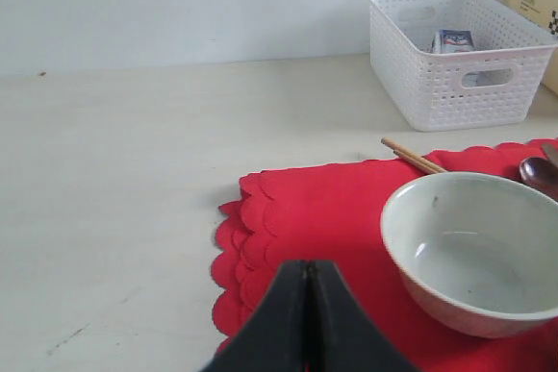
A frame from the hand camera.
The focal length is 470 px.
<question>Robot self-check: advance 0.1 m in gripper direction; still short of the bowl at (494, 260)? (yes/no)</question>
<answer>Yes</answer>
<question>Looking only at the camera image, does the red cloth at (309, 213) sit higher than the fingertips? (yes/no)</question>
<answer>Yes</answer>
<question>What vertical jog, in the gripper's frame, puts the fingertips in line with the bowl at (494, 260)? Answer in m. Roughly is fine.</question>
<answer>0.11 m down</answer>
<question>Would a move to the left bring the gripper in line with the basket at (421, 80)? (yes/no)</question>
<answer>No</answer>
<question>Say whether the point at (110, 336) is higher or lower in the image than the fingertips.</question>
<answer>Lower</answer>
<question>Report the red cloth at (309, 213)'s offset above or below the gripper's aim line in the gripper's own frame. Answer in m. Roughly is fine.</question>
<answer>0.10 m down</answer>
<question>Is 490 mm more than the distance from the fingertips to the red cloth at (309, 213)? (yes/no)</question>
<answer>Yes</answer>
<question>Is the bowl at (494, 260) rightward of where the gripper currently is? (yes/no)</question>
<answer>Yes</answer>
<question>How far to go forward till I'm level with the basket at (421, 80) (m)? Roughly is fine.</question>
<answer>About 0.37 m</answer>
